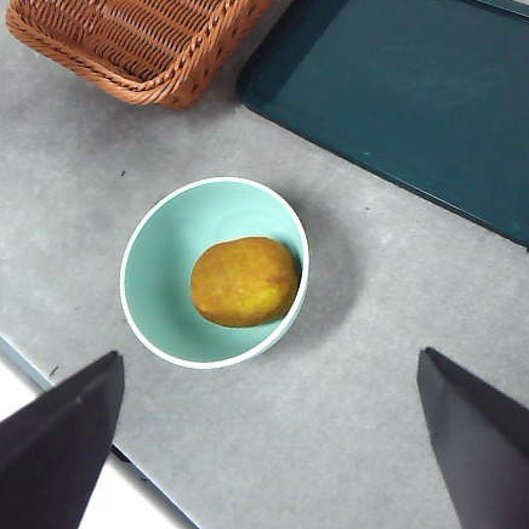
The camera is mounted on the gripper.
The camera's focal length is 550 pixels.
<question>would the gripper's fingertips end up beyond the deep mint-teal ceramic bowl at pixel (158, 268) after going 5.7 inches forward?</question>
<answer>No</answer>
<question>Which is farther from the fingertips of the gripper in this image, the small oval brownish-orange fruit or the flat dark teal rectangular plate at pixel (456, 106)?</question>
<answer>flat dark teal rectangular plate</answer>
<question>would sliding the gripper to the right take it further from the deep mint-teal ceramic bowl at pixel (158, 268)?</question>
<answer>Yes</answer>
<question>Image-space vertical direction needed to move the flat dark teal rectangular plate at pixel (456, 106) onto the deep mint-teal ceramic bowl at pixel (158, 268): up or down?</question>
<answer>down</answer>
